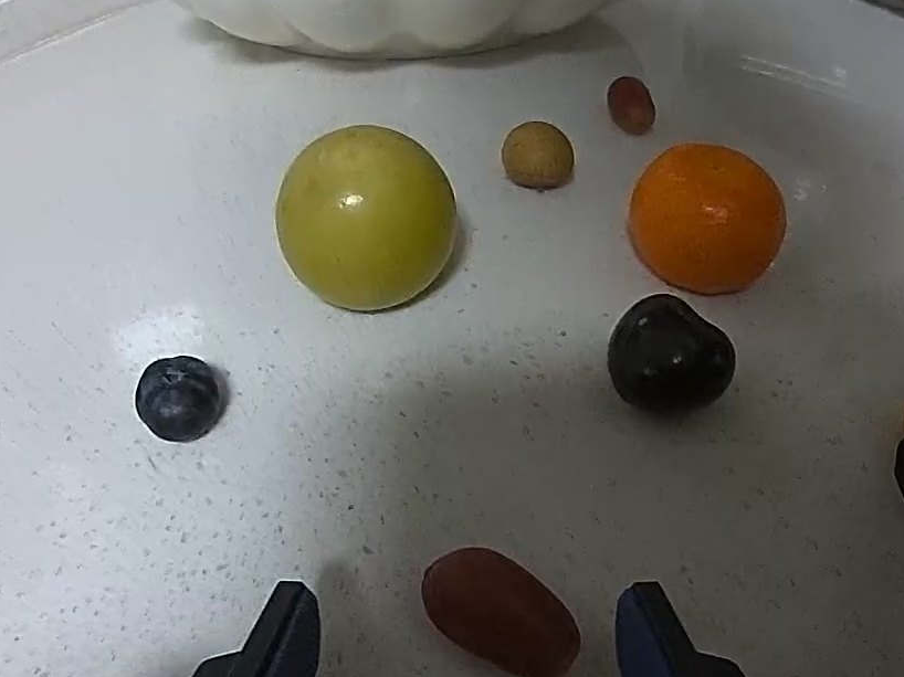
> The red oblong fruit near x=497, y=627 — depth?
4.7 inches
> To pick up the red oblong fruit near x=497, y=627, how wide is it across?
0.7 inches
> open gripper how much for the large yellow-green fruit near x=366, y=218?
1.8 inches
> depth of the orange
6.5 inches
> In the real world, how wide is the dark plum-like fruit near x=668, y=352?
1.2 inches
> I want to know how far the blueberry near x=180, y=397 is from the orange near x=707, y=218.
5.6 inches
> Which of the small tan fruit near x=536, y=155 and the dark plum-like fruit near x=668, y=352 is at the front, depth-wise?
The dark plum-like fruit
